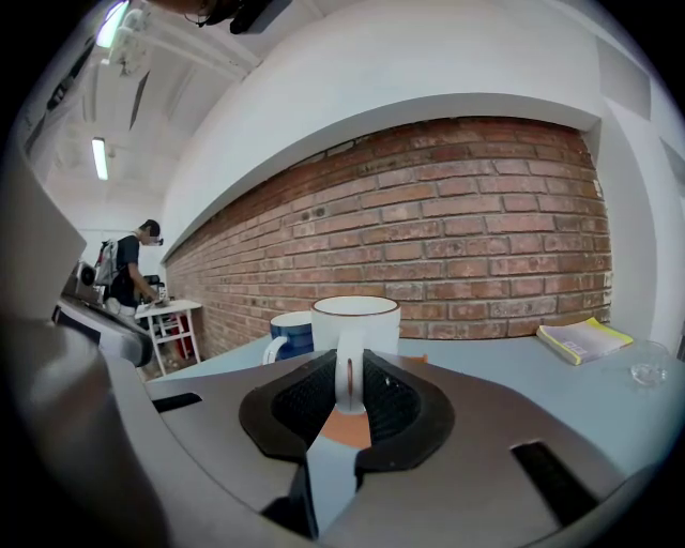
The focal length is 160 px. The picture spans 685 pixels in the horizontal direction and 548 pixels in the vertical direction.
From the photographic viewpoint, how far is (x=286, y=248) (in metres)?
0.64

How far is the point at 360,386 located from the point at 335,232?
1.638 ft

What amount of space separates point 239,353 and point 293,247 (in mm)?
422

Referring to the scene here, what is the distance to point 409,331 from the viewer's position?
0.45 metres

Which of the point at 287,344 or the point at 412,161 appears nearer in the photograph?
the point at 287,344

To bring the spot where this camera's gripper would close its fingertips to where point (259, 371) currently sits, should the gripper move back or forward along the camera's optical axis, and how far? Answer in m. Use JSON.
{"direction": "back", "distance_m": 0.043}

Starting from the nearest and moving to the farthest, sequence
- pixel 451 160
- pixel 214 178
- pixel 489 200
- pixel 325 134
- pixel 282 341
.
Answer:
pixel 282 341, pixel 489 200, pixel 451 160, pixel 325 134, pixel 214 178

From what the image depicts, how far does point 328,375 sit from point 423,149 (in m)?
0.59

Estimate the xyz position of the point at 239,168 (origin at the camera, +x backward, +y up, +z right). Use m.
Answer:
(-0.585, 0.482, -0.497)

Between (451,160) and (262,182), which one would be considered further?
(262,182)

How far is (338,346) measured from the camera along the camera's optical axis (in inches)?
4.15

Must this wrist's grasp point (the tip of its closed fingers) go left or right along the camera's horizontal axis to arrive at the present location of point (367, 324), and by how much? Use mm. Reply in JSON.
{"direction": "right", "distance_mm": 22}

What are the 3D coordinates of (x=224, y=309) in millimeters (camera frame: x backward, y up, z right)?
(-939, -250, -844)

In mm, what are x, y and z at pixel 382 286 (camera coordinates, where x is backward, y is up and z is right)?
(-480, -39, 106)

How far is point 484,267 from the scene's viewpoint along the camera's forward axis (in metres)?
0.35

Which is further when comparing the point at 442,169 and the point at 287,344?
the point at 442,169

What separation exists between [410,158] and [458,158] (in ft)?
0.48

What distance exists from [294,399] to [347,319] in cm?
6.5

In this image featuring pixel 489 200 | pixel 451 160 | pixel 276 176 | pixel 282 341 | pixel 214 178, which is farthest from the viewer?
pixel 214 178

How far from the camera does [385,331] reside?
0.12 m

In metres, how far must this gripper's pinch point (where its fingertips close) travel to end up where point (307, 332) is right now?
0.10

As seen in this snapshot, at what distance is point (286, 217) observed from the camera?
63.8 cm

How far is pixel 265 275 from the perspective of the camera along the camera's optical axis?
70.9 cm

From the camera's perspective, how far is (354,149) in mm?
493

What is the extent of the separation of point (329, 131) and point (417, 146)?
0.920 ft

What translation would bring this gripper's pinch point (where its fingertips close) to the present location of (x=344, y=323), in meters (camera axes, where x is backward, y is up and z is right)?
(-0.008, 0.016, 0.005)

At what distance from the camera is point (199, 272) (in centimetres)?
115.3
